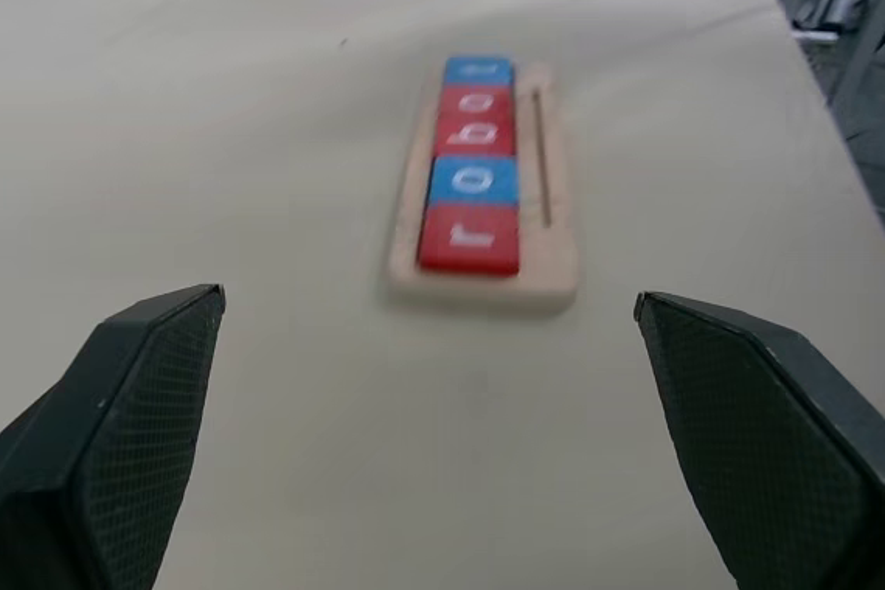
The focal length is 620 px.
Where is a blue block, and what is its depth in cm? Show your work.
Pixel: (461, 179)
Edge pixels: (430, 181), (517, 181)
Size in pixels = 517 − 430 = 87 px
Physical size ≈ 3.3 cm
Depth = focal length × physical size / size in pixels = 620 × 3.3 / 87 = 23.5 cm
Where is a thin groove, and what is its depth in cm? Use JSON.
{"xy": [537, 104], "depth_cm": 28.1}
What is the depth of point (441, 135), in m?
0.257
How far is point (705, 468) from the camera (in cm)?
8.2
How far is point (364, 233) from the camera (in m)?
0.227
